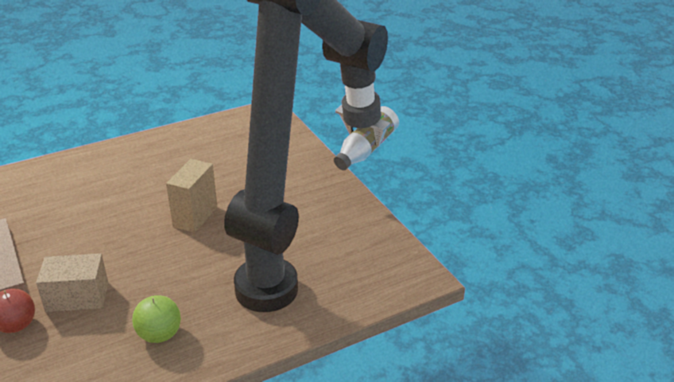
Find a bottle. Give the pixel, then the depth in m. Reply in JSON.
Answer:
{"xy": [363, 142], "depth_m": 1.316}

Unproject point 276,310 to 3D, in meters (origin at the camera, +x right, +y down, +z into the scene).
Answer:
(-0.092, 0.182, 1.133)

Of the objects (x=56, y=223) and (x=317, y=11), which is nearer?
(x=317, y=11)

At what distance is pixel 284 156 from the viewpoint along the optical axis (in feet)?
3.39

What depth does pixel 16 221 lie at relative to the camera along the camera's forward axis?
4.307 feet

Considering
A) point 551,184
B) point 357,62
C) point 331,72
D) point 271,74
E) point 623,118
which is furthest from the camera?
point 331,72

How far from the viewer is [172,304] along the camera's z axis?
1.07m

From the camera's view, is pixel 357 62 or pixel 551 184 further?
pixel 551 184

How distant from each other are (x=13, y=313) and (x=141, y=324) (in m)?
0.19

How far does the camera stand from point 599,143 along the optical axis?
2.76 meters

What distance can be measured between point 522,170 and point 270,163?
5.755 ft

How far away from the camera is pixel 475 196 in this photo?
2.49 meters

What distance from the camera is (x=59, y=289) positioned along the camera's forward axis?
1.11m

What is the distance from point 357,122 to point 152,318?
47.7 centimetres

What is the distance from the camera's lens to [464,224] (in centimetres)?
236.4

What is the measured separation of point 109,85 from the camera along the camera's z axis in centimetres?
310.8

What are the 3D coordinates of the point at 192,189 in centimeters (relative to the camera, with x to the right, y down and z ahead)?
(-24.1, -0.3, 124.6)

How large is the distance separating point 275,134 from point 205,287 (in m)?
0.31
